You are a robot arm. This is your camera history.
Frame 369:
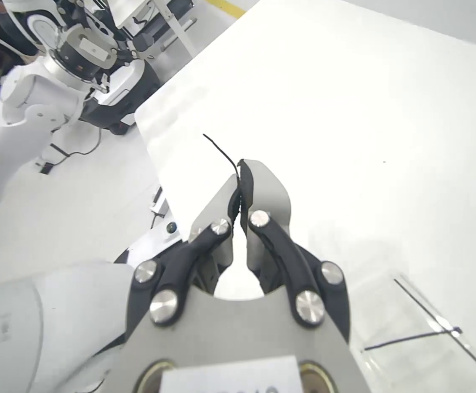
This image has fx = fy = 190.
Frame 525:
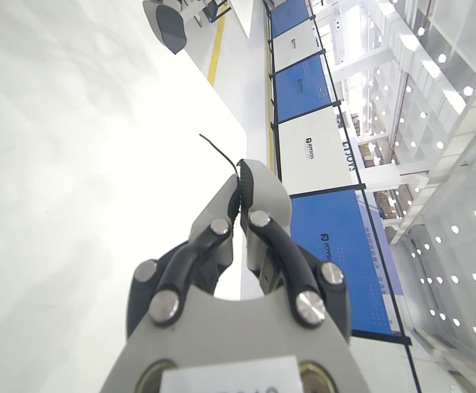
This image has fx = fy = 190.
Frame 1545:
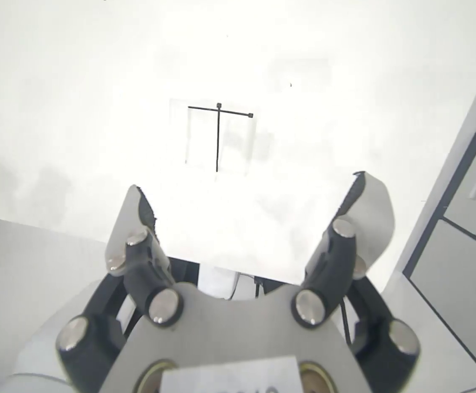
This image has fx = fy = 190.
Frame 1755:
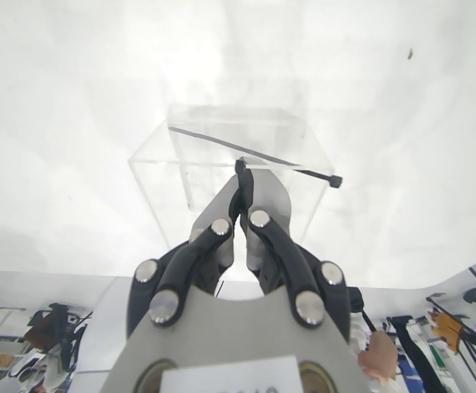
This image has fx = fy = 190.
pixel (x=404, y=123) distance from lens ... 9.5 cm
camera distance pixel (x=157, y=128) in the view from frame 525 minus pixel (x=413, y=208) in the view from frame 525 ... -396.3 cm
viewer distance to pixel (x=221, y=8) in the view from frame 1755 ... 7.0 cm
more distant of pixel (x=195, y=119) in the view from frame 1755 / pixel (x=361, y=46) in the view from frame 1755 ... pixel (x=195, y=119) in the view from frame 1755
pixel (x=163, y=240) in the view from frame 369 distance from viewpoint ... 75.8 cm
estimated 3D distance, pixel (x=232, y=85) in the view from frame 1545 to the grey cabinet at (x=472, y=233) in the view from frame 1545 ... 130.5 cm
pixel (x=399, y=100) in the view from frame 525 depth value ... 378.8 cm
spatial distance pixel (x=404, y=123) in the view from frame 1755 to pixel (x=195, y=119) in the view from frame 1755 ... 12.3 cm
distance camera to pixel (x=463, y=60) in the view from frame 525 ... 234.5 cm
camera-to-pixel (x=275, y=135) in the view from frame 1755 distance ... 11.1 cm
